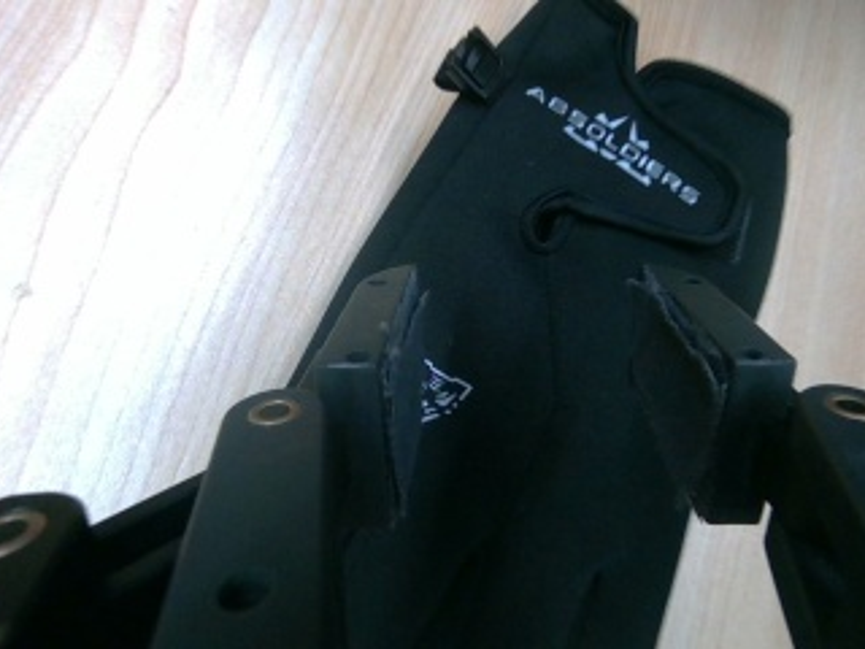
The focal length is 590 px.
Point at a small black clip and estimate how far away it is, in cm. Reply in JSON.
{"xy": [468, 74], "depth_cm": 14.7}
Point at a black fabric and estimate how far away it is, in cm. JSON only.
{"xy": [598, 174], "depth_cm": 15.4}
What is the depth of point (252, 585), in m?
0.050
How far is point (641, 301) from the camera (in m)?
0.110
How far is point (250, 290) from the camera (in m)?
0.155
